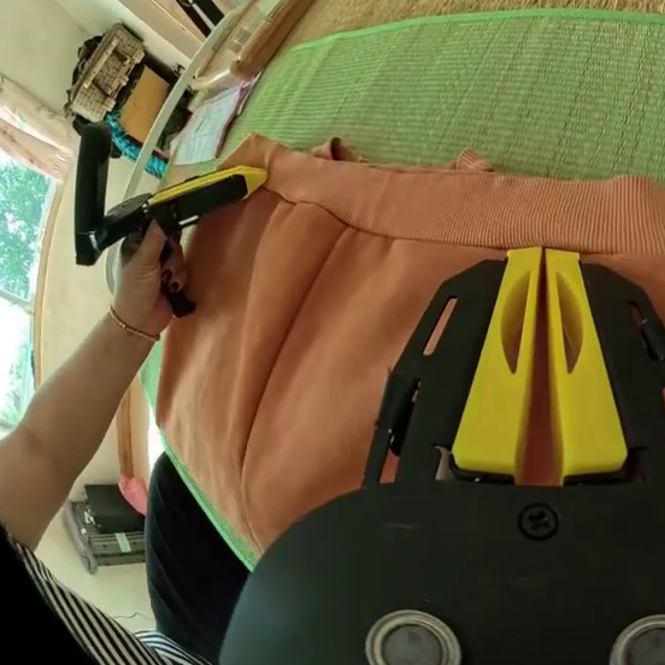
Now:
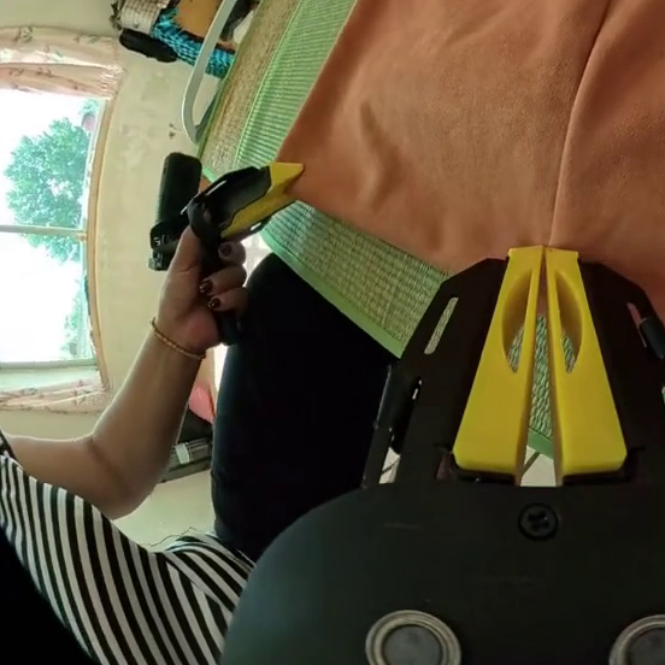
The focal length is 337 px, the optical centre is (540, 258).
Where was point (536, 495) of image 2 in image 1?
on the gripper
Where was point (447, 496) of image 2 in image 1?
on the gripper
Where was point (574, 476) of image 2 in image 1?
on the gripper
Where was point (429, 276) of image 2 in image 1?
[246, 519]
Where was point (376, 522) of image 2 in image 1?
on the gripper
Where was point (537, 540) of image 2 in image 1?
on the gripper
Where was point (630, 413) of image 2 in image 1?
on the gripper
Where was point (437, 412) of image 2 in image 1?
on the gripper
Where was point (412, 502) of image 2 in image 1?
on the gripper
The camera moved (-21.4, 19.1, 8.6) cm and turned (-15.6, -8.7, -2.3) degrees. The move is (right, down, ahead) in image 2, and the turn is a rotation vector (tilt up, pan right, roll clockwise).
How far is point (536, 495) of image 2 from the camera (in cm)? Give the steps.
Same point in image 1: it moves with the camera, so can't triangulate
Estimated depth ≈ 4.8 cm
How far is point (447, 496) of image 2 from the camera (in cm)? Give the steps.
Same point in image 1: it moves with the camera, so can't triangulate
Estimated depth ≈ 4.7 cm
